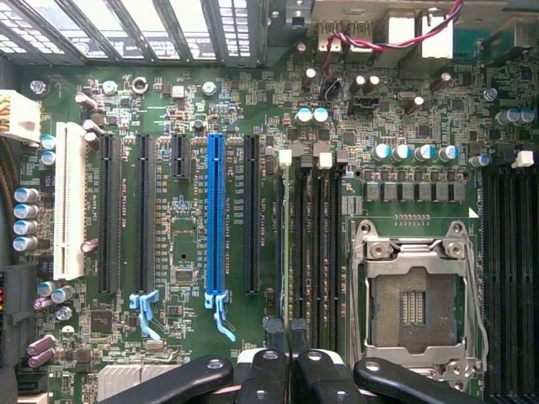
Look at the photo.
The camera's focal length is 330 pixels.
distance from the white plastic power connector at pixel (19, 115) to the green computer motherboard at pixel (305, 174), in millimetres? 160 millimetres
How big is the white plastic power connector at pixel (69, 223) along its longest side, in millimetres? 87 millimetres
